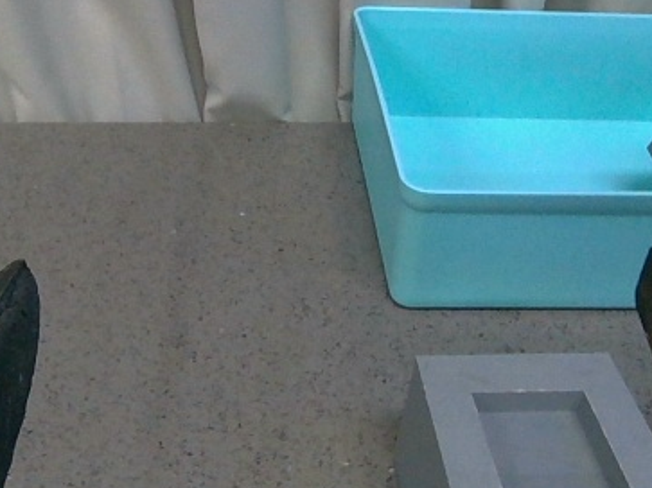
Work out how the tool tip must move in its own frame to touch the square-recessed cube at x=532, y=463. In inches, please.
Using the gripper's own axes, the move from the fingertips to the square-recessed cube at x=532, y=463 is 4.0 inches to the right, 7.6 inches down and 4.3 inches forward.
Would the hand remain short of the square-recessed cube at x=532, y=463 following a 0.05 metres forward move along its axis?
yep
